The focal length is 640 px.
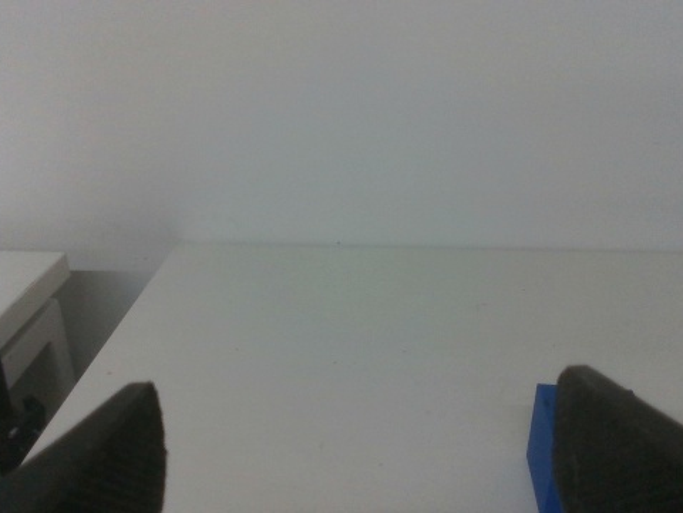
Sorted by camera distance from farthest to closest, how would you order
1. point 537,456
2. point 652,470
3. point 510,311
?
point 510,311, point 537,456, point 652,470

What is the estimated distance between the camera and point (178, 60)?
1.914 ft

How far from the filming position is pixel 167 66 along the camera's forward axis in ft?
1.923

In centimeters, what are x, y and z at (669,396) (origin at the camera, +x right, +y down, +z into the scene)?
(22.0, 9.4, 43.4)

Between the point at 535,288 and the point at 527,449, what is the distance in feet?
0.709

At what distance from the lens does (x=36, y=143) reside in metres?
0.628

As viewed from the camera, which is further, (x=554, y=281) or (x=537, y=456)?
(x=554, y=281)

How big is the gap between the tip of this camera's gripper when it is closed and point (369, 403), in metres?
0.317

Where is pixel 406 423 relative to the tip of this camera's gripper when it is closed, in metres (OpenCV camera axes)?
(0.037, 0.075, 0.292)

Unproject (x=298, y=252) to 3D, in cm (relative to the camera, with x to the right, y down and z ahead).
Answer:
(-4.4, -0.4, 65.0)

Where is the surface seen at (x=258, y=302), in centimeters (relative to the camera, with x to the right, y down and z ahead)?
(-7.2, 4.0, 55.6)

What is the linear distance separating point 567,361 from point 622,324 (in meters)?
0.080

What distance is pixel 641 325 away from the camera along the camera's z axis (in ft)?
1.692

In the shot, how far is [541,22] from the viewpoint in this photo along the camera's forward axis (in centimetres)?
55.0

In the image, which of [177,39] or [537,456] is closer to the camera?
[537,456]

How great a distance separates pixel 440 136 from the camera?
598 mm

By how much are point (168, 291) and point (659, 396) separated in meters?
0.401

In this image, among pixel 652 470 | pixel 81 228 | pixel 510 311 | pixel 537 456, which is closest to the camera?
pixel 652 470

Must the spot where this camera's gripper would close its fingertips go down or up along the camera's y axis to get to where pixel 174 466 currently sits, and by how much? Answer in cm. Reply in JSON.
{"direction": "down", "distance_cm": 9.2}

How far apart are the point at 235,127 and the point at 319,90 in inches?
3.44

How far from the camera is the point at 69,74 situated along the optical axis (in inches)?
23.46

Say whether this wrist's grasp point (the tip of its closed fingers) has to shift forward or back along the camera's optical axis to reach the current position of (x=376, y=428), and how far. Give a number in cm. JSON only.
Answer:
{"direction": "forward", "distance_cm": 28.8}

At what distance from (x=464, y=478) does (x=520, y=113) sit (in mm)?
347

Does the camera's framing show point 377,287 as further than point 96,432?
Yes

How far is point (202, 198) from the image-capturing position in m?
0.642

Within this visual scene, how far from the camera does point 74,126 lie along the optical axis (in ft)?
2.025

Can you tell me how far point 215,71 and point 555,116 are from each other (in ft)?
1.017
